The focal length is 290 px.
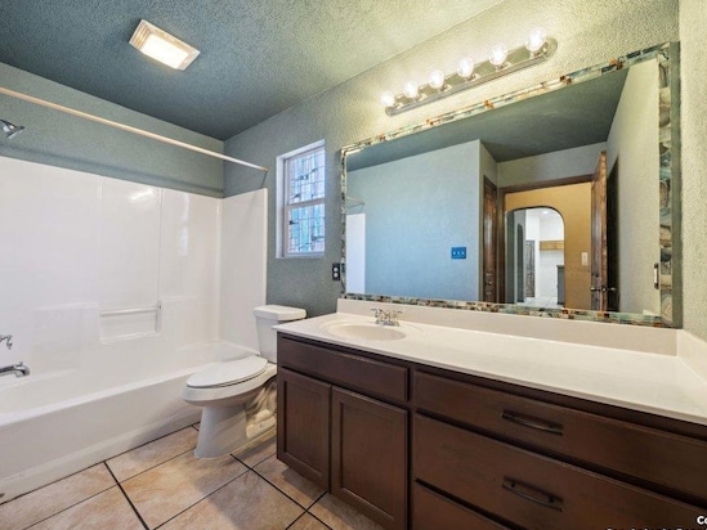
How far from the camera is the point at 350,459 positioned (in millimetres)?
1242

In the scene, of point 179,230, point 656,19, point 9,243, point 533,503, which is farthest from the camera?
point 179,230

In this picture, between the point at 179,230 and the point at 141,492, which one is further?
the point at 179,230

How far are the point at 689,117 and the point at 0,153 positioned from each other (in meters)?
3.43

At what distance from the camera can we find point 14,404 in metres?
1.91

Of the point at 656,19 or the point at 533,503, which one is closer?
the point at 533,503

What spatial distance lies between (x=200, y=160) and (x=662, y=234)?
3.25 m

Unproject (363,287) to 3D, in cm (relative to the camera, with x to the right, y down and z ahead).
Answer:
(8, 14, 186)

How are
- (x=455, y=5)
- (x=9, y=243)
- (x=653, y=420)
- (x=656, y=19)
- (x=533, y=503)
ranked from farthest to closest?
(x=9, y=243)
(x=455, y=5)
(x=656, y=19)
(x=533, y=503)
(x=653, y=420)

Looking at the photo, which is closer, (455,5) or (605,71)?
(605,71)

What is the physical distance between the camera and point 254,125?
8.69 feet

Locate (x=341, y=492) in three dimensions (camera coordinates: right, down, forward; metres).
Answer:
(-0.04, 0.98, 1.27)

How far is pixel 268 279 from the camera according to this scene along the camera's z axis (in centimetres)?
250

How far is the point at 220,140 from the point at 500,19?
8.53ft

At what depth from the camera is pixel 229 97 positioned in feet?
7.27

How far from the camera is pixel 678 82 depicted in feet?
3.13

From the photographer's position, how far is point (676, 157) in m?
0.95

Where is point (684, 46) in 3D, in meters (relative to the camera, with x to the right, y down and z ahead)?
(1.12, -0.74, 0.92)

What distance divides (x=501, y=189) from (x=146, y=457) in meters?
2.46

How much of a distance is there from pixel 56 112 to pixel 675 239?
3496 millimetres

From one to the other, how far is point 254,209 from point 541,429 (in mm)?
2477

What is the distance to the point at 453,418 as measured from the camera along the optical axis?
0.96 metres

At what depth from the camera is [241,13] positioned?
4.92 ft
